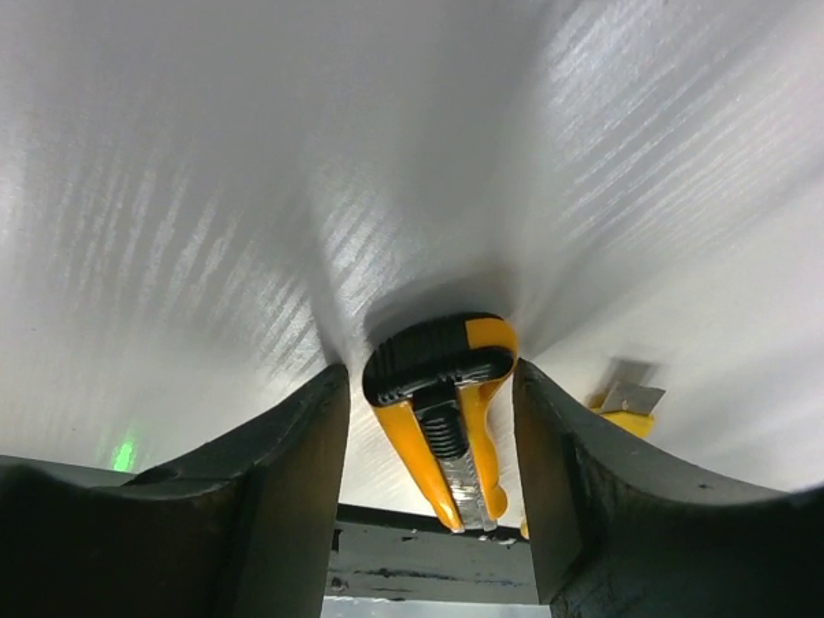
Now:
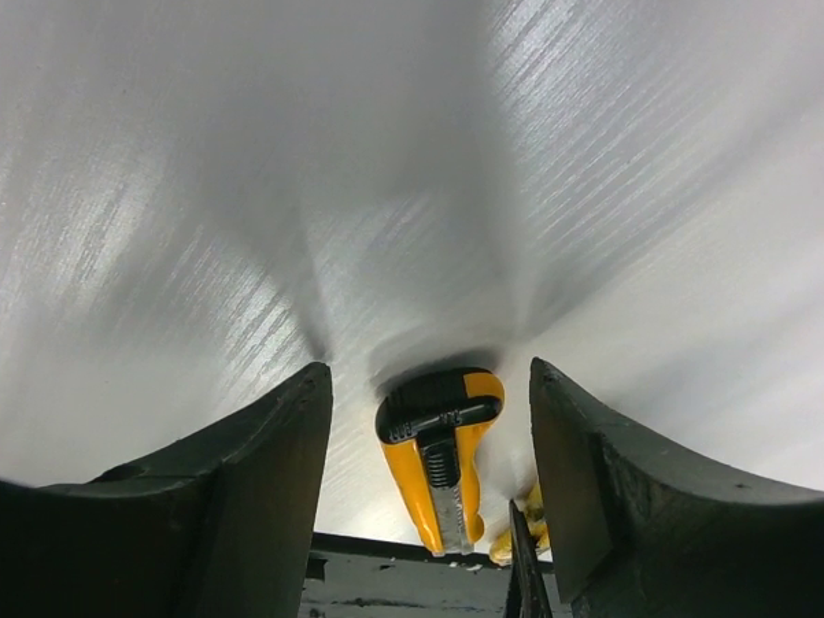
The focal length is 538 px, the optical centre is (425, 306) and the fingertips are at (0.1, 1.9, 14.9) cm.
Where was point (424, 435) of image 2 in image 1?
[419, 396]
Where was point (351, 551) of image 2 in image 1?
[365, 521]
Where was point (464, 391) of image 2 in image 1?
[465, 341]
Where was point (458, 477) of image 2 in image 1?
[467, 446]
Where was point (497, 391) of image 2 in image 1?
[508, 341]
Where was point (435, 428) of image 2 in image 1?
[431, 387]
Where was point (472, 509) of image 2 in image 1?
[490, 481]
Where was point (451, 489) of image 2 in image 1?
[462, 459]
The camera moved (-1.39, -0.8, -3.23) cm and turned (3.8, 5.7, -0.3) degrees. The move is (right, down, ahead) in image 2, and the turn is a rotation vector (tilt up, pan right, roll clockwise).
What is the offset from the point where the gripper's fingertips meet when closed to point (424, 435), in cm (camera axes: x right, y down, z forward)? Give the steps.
Same point in image 1: (419, 396)
Lens distortion: small
With the camera's turn undone = (419, 396) rotated by (-3.8, -5.7, 0.3) degrees = (364, 434)
Parallax in x = 364 - 424 = -60 px
Pixels from centre = 364 - 425 = -61 px
Depth = (focal length * move right - pixels from centre * move ahead) / parallax = (538 * (-1.39) - (-61) * (-3.23)) / (-60) = (-747.82 - 197.03) / (-60) = -944.85 / (-60) = 15.7 cm
Right of the camera = (x - centre x) * depth / focal length = (424 - 425) * 15.7 / 538 = 0.0 cm
Down from the camera = (y - centre y) * depth / focal length = (435 - 306) * 15.7 / 538 = 3.8 cm
Offset = (right, down, depth) - fingertips = (0.0, 3.8, 15.7) - (0.1, 1.9, 14.9) = (-0.1, 1.9, 0.8) cm
Would the fingertips close on that exact spot? no
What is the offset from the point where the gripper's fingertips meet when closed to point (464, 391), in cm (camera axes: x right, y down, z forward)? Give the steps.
Same point in image 1: (465, 341)
Lens distortion: small
With the camera's turn undone = (465, 341) rotated by (-3.8, -5.7, 0.3) degrees = (411, 377)
Parallax in x = 411 - 464 = -53 px
Pixels from centre = 411 - 425 = -14 px
Depth = (focal length * move right - pixels from centre * move ahead) / parallax = (538 * (-1.39) - (-14) * (-3.23)) / (-53) = (-747.82 - 45.22) / (-53) = -793.04 / (-53) = 15.0 cm
Right of the camera = (x - centre x) * depth / focal length = (464 - 425) * 15.0 / 538 = 1.1 cm
Down from the camera = (y - centre y) * depth / focal length = (391 - 306) * 15.0 / 538 = 2.4 cm
Offset = (right, down, depth) - fingertips = (1.1, 2.4, 15.0) - (0.1, 1.9, 14.9) = (1.0, 0.5, 0.1) cm
Would the fingertips close on that exact spot? yes
